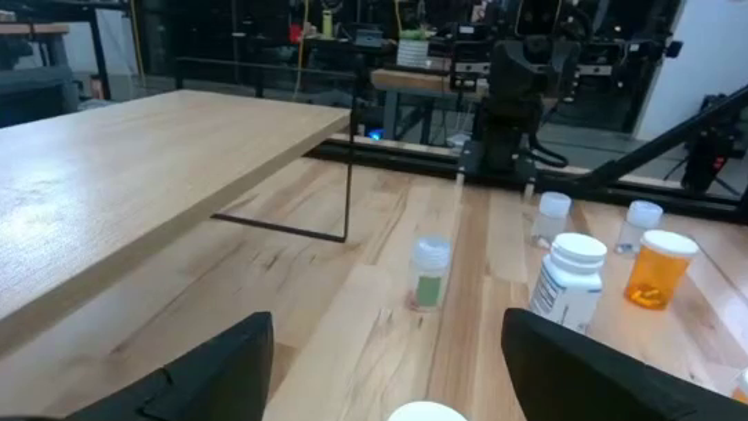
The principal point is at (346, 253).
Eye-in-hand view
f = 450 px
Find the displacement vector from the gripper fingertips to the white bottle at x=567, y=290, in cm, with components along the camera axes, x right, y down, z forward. (16.4, 1.0, 24.0)
